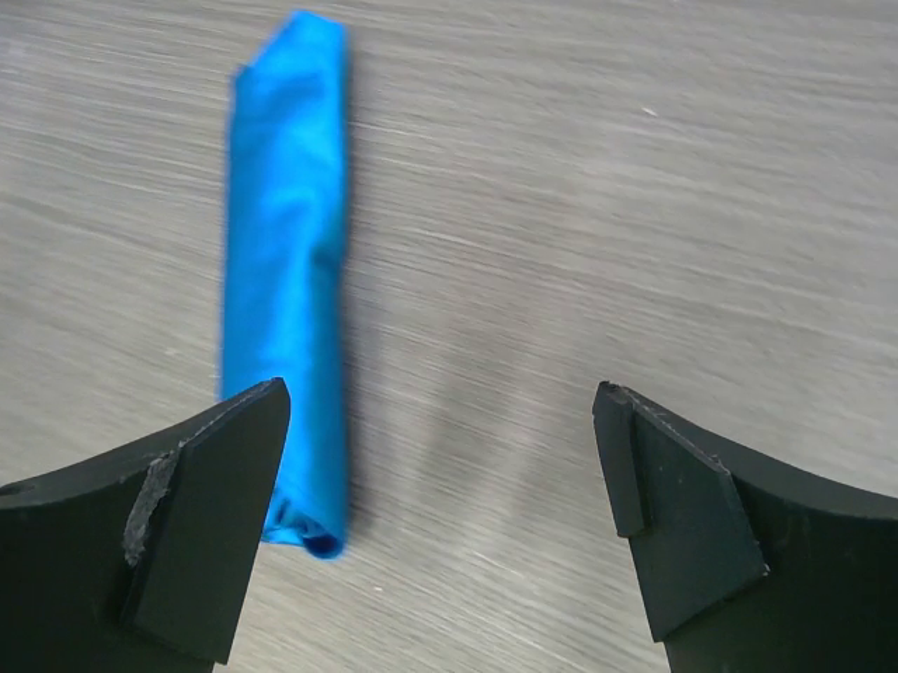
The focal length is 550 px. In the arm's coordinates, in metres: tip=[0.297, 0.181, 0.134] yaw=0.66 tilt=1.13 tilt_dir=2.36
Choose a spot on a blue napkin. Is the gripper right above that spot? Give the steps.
Blue napkin: at (288, 171)
Spot straight below the gripper: (508, 431)
Error right in the picture ≈ -0.103 m
Error up in the picture ≈ 0.127 m
Picture right, in the arm's axes = (cos(yaw), sin(yaw)) = (cos(0.66), sin(0.66)) = (0.790, 0.613)
Picture up, in the arm's axes = (-sin(yaw), cos(yaw)) = (-0.613, 0.790)
Move = error right * picture right + error up * picture up = -0.103 * (0.790, 0.613) + 0.127 * (-0.613, 0.790) = (-0.159, 0.037) m
Goal = tip + move = (0.297, 0.181) + (-0.159, 0.037) = (0.138, 0.218) m
Length of the move = sqrt((-0.159)^2 + 0.037^2) = 0.163 m
Lined up (within 0.02 m)? 0.163 >= 0.02, so no
